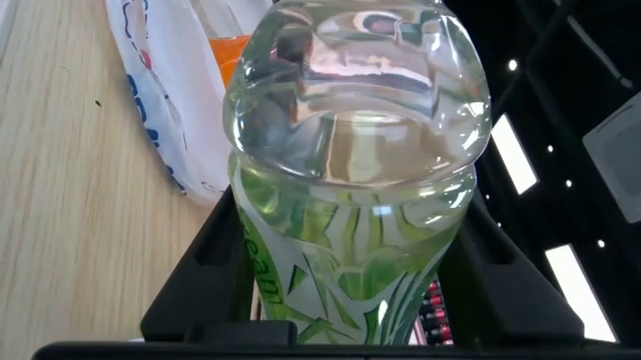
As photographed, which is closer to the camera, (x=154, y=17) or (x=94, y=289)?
(x=94, y=289)

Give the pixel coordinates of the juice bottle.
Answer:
(235, 55)

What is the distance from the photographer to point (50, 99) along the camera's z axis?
16.4cm

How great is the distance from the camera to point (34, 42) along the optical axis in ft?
0.540

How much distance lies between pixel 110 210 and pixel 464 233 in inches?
7.31

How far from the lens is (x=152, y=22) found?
217 mm

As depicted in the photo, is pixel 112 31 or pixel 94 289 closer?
pixel 94 289

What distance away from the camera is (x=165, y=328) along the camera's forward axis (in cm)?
6.4

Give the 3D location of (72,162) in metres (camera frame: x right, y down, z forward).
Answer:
(-0.128, -0.009, 0.168)

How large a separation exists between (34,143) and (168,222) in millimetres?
104

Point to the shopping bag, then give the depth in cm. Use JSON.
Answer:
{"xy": [170, 100], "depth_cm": 23.1}

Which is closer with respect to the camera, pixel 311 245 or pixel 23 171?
pixel 311 245

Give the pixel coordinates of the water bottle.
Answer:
(351,200)

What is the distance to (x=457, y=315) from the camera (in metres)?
0.086

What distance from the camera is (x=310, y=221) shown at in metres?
0.077

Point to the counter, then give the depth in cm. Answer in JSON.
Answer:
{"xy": [60, 200], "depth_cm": 15.6}

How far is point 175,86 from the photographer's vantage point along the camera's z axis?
231 mm

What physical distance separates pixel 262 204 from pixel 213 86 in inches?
7.45

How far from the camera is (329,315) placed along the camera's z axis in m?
0.090

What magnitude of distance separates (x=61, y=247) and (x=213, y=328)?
0.133m

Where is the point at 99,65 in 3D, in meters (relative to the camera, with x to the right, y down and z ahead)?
(-0.138, -0.072, 0.203)
